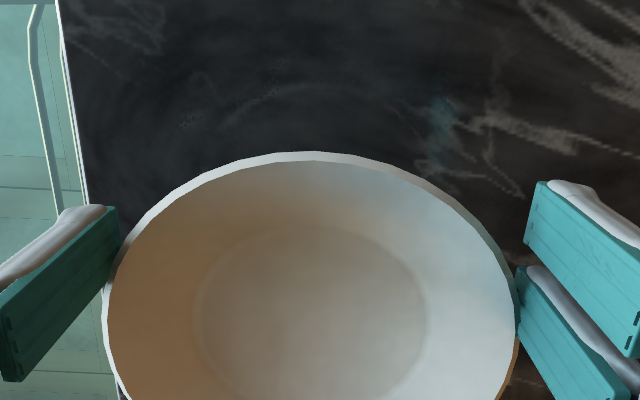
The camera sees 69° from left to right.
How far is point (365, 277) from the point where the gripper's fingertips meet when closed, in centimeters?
1.7

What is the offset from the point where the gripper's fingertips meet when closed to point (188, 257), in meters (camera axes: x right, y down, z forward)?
(-0.037, 0.002, 0.000)

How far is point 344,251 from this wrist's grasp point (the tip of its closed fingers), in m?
0.008

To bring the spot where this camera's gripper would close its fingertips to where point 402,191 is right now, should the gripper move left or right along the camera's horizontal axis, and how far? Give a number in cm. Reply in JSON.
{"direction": "right", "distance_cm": 2.0}

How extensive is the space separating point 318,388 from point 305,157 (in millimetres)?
83

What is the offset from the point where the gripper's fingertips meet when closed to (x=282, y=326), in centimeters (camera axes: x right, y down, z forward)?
(-1.2, 2.5, 1.4)

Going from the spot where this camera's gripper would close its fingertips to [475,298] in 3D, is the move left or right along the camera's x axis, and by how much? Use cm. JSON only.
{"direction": "right", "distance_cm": 4.4}

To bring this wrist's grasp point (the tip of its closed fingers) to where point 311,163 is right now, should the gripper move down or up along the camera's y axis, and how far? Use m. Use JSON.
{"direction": "up", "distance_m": 0.023}

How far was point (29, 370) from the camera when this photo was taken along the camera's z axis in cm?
9.5

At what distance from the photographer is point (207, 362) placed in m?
0.15

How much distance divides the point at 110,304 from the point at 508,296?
109mm

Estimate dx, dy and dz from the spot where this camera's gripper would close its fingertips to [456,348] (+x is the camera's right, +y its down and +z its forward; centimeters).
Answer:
(4.1, 3.1, 1.1)

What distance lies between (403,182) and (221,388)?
0.09m

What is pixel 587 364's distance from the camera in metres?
0.10

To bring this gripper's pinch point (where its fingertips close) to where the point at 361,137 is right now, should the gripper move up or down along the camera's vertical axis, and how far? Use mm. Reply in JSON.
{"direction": "up", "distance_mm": 36}

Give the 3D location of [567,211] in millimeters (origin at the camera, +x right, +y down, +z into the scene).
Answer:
(58, 3, 109)

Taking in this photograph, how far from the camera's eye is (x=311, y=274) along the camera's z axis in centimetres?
13.6

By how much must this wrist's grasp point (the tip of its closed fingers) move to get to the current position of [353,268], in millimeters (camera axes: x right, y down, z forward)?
(10, 6, 5)

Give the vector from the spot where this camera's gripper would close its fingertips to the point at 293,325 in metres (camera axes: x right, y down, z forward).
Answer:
(-0.008, 0.025, 0.014)

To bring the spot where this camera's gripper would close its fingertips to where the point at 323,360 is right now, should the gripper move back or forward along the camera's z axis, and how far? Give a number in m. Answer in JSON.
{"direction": "forward", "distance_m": 0.019}
